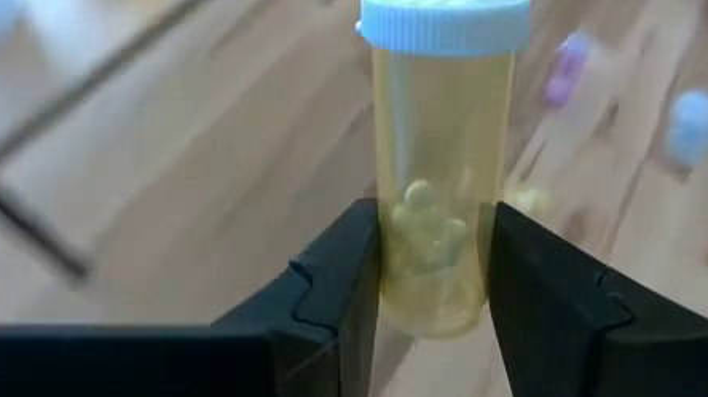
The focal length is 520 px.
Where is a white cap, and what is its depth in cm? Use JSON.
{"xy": [426, 18], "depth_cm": 7.8}
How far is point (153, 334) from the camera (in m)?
0.04
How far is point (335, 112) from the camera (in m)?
0.44
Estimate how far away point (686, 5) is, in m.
0.56
